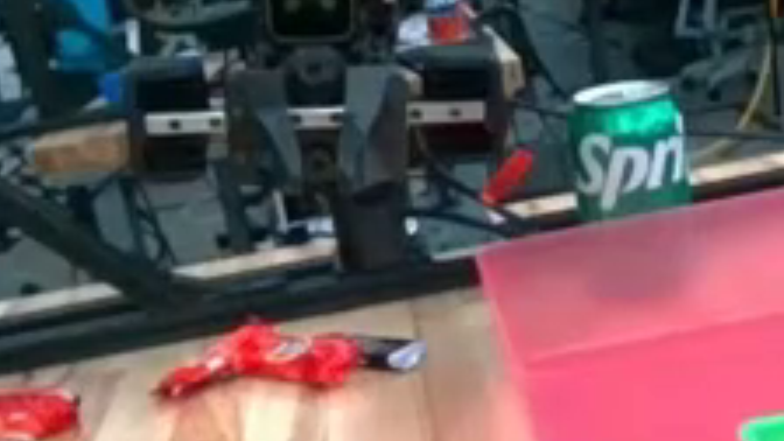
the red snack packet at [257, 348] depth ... 27.1 in.
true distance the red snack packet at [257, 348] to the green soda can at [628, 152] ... 9.7 in.
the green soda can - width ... 2.3 in.
